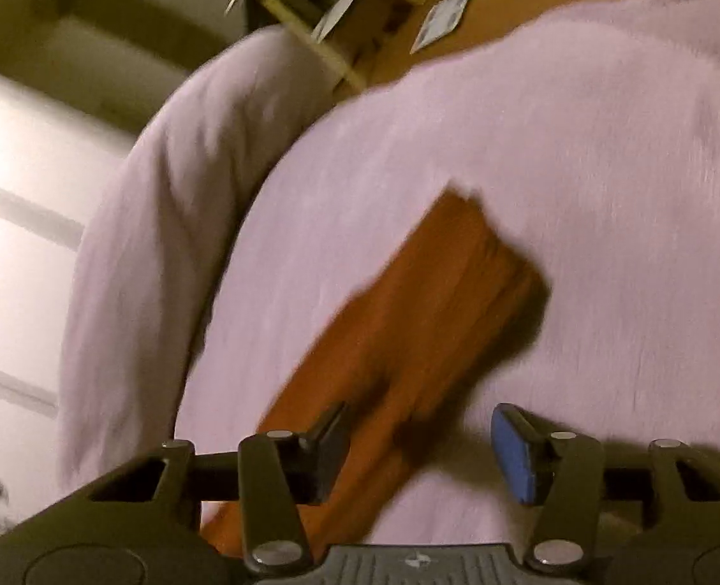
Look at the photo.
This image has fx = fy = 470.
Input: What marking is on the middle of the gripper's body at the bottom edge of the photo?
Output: There is a small round mark split into light and dark quarters.
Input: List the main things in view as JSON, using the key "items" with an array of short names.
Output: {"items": ["gripper", "orange-brown cloth", "pale pink fabric surface", "yellow strip", "white panelled surface"]}
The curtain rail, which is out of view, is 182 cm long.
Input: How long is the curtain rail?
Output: The curtain rail is 182 cm long.
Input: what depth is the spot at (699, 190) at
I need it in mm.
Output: 118
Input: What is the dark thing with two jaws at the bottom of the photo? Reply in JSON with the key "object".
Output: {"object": "gripper"}
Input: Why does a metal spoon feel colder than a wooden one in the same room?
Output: Metal conducts heat away from your hand faster than wood does.
